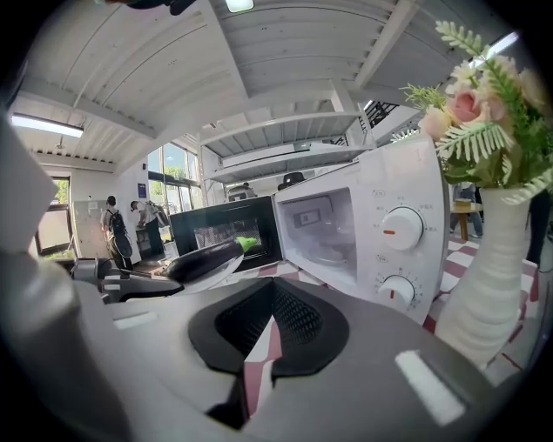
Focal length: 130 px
(1) In this picture, how far from the camera is the point at (232, 224)? Round it. Write numbers in words.
Solution: seventeen inches
(2) In this picture, how far from the camera is the point at (326, 125)? Round it. Write numbers in words.
Solution: fifty-two inches
(3) In this picture, how far from the camera is the point at (257, 138)? Round it. Write numbers in words.
Solution: fifty-seven inches
(4) In this picture, how far from the camera is the point at (293, 219)? Round it. Write numbers in words.
Solution: nineteen inches
(5) In this picture, how far from the camera is the point at (224, 257)? Round it. Write numbers in words.
Solution: eight inches
